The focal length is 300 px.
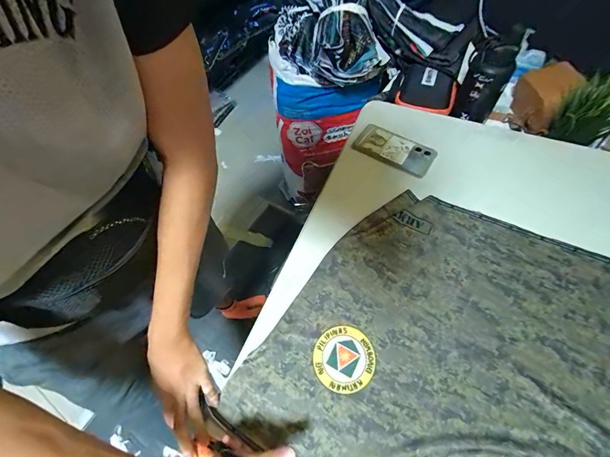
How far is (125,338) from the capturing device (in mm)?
463

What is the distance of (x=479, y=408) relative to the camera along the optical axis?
1.369 feet

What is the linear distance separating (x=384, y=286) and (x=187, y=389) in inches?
13.39

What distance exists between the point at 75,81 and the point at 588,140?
0.97 m

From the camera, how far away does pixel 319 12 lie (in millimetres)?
785

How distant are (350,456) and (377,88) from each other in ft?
3.38

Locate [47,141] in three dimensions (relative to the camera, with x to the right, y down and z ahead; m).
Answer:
(-0.187, -0.064, 0.217)

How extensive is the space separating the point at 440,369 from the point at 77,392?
0.53m

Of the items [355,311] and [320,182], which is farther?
[320,182]

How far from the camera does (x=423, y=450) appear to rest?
0.40 meters

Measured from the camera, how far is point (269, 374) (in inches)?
17.64

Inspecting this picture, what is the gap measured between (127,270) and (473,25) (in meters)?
0.98

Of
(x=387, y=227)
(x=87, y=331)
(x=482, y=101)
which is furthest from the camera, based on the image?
(x=482, y=101)

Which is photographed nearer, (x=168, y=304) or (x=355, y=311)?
(x=168, y=304)

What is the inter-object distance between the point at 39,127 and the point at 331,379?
1.444ft

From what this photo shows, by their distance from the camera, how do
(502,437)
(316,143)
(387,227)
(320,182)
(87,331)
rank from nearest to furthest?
(502,437)
(87,331)
(387,227)
(316,143)
(320,182)

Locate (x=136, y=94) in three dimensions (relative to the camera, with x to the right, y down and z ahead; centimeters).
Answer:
(-13.5, -10.8, 23.9)

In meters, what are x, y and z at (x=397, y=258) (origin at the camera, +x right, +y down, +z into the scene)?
(0.168, 0.054, 0.537)

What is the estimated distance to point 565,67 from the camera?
764 mm

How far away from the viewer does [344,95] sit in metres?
0.99

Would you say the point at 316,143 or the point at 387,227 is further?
the point at 316,143

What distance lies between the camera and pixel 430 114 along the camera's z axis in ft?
2.45

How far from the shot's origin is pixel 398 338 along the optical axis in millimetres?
468
